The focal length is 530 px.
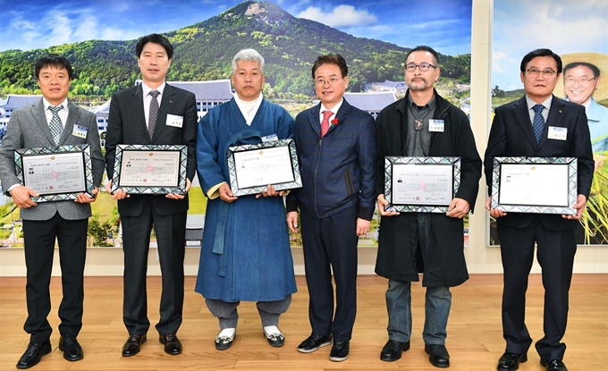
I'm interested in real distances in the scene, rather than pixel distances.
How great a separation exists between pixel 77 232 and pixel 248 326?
4.39 ft

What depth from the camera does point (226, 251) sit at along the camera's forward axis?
10.5 feet

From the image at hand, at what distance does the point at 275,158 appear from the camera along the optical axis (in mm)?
3098

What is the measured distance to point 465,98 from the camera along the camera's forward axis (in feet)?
16.1

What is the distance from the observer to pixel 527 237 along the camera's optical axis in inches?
115

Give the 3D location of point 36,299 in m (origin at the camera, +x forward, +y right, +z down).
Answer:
(3.10, -1.57, 0.67)

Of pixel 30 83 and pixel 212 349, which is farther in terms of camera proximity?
pixel 30 83

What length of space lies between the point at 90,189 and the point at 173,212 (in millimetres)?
493

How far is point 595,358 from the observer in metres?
3.15

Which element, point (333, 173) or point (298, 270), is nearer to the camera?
point (333, 173)

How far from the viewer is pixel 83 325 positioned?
376 cm

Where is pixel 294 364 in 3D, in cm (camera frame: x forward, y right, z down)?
(307, -5, 104)

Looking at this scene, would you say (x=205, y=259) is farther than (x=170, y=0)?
No

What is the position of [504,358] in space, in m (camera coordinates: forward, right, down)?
(3.01, 1.14, 0.98)

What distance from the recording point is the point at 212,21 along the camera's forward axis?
491 centimetres

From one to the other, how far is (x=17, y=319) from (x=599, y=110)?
5.17 meters

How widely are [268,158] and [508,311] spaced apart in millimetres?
1619

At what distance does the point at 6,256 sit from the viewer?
16.3ft

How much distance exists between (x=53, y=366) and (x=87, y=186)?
104 centimetres

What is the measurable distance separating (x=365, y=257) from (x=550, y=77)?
103 inches

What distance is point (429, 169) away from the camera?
294 centimetres
